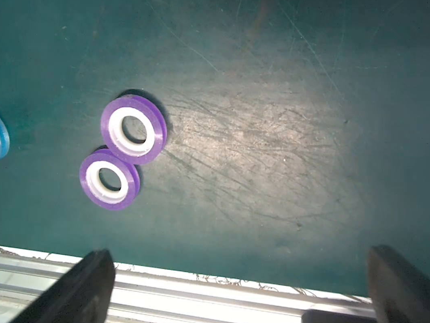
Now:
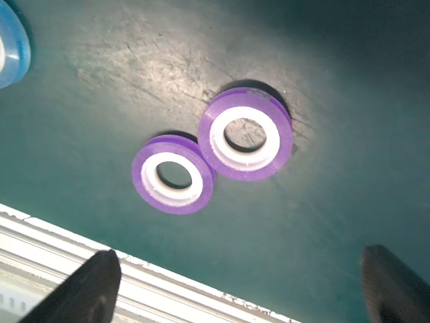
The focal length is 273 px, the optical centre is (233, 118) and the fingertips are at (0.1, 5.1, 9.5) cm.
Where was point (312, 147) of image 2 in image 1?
[181, 120]
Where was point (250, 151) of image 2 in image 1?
[144, 140]
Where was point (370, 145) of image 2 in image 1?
[214, 100]
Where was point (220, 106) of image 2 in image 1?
[106, 116]
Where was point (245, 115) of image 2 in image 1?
[124, 115]
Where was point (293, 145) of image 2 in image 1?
[167, 123]
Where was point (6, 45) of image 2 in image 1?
out of view
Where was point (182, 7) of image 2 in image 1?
[66, 67]
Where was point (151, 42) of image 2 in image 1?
[62, 96]
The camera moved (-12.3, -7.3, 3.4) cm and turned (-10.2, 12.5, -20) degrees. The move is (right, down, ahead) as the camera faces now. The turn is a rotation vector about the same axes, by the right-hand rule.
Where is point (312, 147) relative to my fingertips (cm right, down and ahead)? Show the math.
In image 1: (181, 120)
Lens distortion: small
Without the rotation = (181, 120) rotated by (10.2, -12.5, 20) degrees = (126, 39)
Parallax in x = 126 − 312 = -186 px
Pixels from centre = 126 − 233 = -107 px
Depth = (focal length × move right − pixels from centre × move ahead) / parallax = (273 × (-12.3) − (-107) × 3.4) / (-186) = (-3357.9 − (-363.8)) / (-186) = -2994.1 / (-186) = 16.1 cm
Right of the camera = (x − centre x) × depth / focal length = (312 − 233) × 16.1 / 273 = 4.7 cm
Down from the camera = (y − centre y) × depth / focal length = (147 − 118) × 16.1 / 273 = 1.7 cm
Offset = (right, down, depth) − fingertips = (4.7, 1.7, 16.1) − (0.1, 5.1, 9.5) = (4.6, -3.4, 6.6) cm
Between the fingers? no
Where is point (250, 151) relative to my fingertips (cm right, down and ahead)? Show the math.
In image 1: (144, 140)
Lens distortion: small
Without the rotation = (144, 140) rotated by (10.2, -12.5, 20) degrees = (78, 45)
Parallax in x = 78 − 250 = -172 px
Pixels from centre = 78 − 233 = -155 px
Depth = (focal length × move right − pixels from centre × move ahead) / parallax = (273 × (-12.3) − (-155) × 3.4) / (-172) = (-3357.9 − (-527)) / (-172) = -2830.9 / (-172) = 16.5 cm
Right of the camera = (x − centre x) × depth / focal length = (250 − 233) × 16.5 / 273 = 1.0 cm
Down from the camera = (y − centre y) × depth / focal length = (151 − 118) × 16.5 / 273 = 2.0 cm
Offset = (right, down, depth) − fingertips = (1.0, 2.0, 16.5) − (0.1, 5.1, 9.5) = (0.9, -3.1, 7.0) cm
Between the fingers? no
